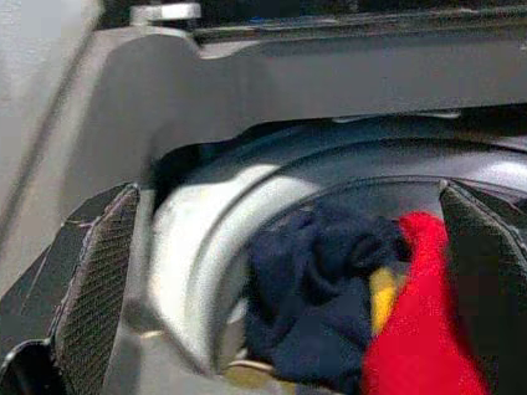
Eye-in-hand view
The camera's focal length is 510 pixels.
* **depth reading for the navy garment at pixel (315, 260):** 39.1 cm.
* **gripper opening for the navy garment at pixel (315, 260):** 8.7 cm.
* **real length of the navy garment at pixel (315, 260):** 14.0 cm.
